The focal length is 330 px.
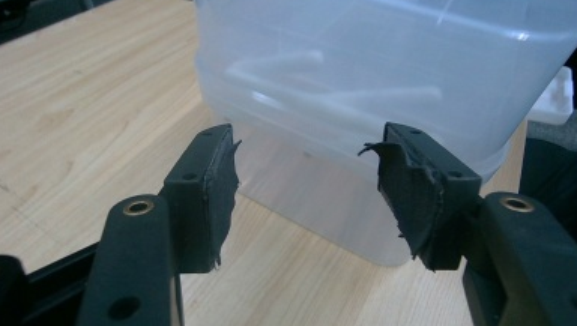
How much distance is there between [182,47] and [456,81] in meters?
0.373

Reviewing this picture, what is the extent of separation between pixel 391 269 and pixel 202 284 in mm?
135

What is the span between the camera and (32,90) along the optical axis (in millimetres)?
355

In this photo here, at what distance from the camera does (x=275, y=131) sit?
0.660 ft

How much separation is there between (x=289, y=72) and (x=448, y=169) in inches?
4.57

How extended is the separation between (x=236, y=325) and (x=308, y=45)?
0.578ft

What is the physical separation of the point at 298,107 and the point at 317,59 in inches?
1.17

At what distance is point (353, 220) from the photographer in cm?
22.5

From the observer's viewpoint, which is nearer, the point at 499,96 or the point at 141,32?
the point at 499,96

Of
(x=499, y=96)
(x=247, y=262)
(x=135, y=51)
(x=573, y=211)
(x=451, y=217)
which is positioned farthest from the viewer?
(x=135, y=51)

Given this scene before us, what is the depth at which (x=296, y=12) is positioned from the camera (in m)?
0.158

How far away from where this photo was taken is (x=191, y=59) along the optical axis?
1.332 ft

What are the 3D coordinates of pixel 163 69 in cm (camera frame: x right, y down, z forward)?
(-15.1, -11.2, 38.9)

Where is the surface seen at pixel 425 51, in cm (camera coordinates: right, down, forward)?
(6.0, -4.8, 14.1)

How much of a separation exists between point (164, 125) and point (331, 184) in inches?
7.70

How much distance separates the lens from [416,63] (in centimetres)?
14.5

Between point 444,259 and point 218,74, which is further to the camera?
point 218,74

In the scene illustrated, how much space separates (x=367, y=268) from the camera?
23.8 cm

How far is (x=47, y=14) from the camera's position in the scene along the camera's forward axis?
5.764ft

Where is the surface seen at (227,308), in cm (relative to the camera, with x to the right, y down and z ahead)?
(-4.0, 9.7, 21.7)

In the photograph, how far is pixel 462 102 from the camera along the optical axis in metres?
0.146

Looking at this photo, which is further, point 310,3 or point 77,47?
point 77,47

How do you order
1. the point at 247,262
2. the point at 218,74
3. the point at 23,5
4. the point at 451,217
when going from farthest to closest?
1. the point at 23,5
2. the point at 247,262
3. the point at 218,74
4. the point at 451,217
